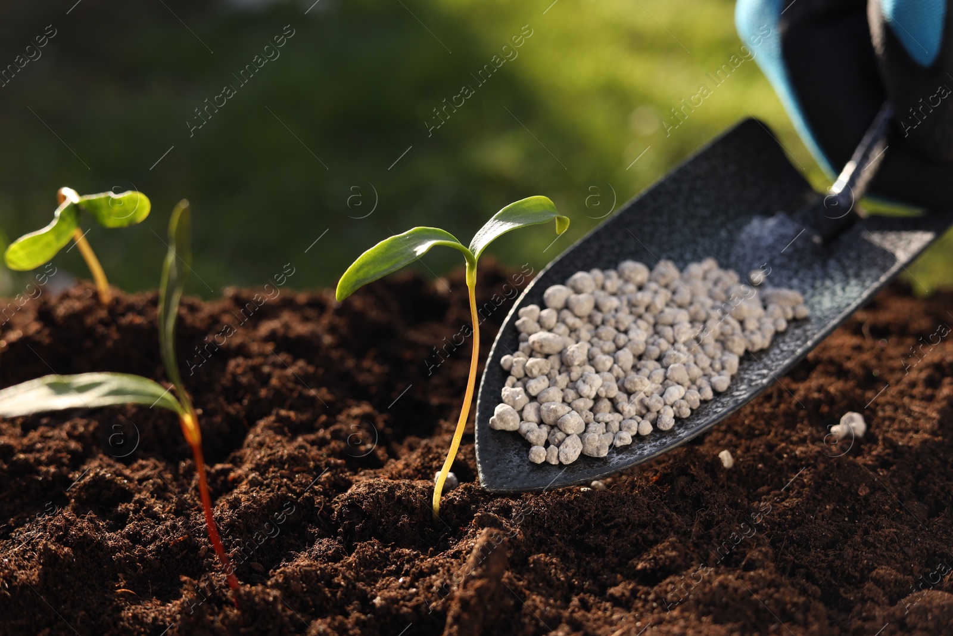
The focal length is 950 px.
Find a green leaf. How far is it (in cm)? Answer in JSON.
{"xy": [174, 287], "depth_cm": 15.6}
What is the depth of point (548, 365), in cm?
21.5
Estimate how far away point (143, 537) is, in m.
0.198
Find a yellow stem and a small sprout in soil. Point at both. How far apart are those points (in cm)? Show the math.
Yellow stem: at (466, 396), depth: about 19.4 cm
Small sprout in soil: at (417, 248), depth: about 17.6 cm
Difference in the image plane: about 3.0 cm
Depth difference = 19.4 - 17.6 = 1.8 cm
Total distance = sqrt(difference in the image plane^2 + depth difference^2) = sqrt(3.0^2 + 1.8^2) = 3.5 cm
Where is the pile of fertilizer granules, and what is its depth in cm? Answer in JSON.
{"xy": [630, 353], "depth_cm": 22.1}
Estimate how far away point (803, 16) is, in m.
0.267
